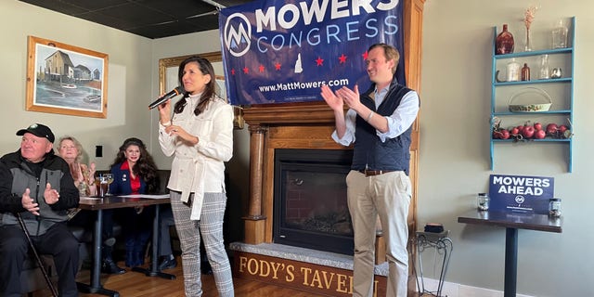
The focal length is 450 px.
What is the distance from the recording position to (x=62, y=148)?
12.0 ft

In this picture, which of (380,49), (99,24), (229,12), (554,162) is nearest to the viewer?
(380,49)

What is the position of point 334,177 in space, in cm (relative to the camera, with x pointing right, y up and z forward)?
(28, -22, 337)

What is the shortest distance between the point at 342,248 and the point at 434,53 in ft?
5.03

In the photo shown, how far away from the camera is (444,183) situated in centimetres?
312

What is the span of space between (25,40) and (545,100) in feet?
13.1

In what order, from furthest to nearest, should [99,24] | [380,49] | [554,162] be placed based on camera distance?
1. [99,24]
2. [554,162]
3. [380,49]

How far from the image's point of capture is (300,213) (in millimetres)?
3516

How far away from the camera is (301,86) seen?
3285mm

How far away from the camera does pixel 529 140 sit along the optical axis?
282 cm

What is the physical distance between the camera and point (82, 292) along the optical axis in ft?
9.98

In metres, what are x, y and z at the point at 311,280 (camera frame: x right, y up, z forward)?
(0.10, -0.93, 3.17)

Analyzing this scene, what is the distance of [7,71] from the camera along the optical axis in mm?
3705

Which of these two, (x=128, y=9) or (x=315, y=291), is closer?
(x=315, y=291)

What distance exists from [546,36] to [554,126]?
57 centimetres

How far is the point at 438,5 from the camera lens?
124 inches

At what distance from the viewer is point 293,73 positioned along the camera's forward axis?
3311 mm

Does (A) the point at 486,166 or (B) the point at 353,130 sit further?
(A) the point at 486,166

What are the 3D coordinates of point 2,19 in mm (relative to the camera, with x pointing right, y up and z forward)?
(-2385, 1040, 3654)

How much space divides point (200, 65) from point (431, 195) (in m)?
1.86

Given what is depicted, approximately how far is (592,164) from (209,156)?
7.33 ft

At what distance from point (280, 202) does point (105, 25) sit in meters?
2.55

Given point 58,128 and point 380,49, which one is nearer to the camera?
point 380,49
